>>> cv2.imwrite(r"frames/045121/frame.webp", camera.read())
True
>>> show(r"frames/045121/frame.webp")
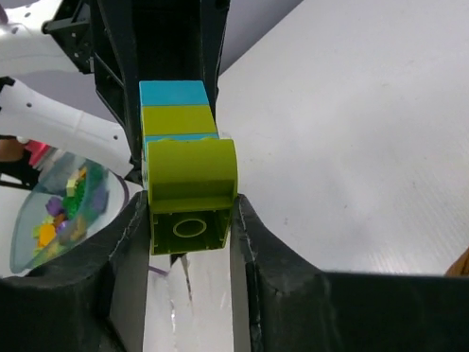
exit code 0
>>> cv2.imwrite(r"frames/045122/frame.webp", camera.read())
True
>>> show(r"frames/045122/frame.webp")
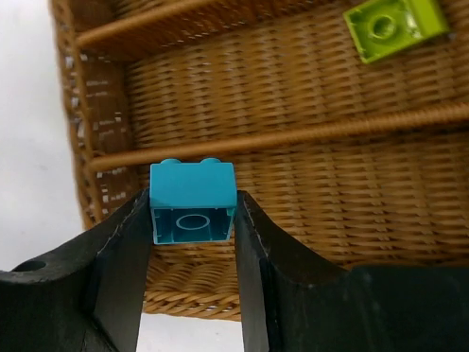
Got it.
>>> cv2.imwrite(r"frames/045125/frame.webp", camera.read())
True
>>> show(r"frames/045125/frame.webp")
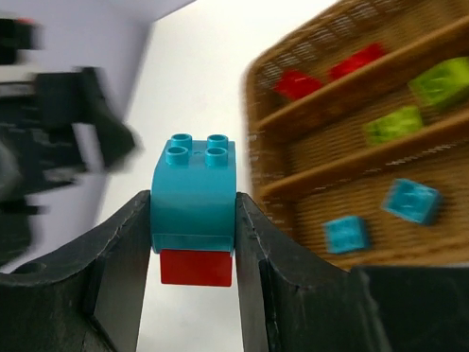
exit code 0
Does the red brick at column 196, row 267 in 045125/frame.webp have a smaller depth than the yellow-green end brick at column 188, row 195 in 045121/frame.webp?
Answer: no
